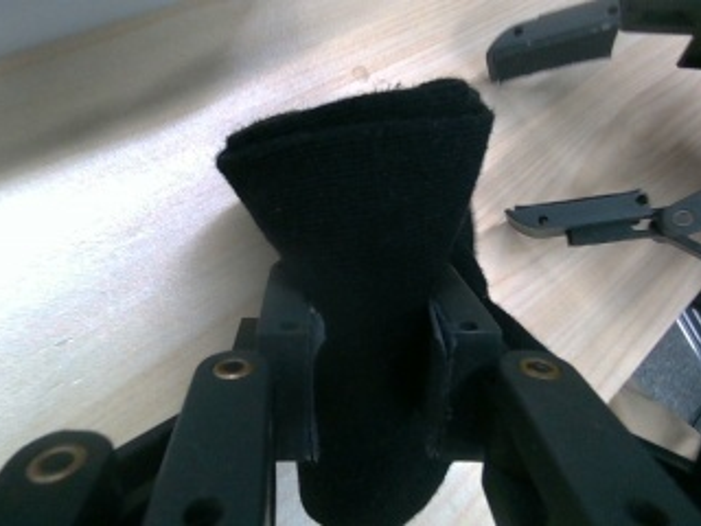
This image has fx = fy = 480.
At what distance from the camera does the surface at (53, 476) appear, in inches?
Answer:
It's 2 inches away.
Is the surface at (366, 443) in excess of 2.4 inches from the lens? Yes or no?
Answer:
yes
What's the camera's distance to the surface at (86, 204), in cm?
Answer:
Maybe 12 centimeters.
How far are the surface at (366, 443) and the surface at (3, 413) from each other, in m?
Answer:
0.08 meters or so.
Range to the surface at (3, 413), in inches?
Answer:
Close to 4 inches.
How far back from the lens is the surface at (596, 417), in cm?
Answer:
The depth is 6 centimeters.
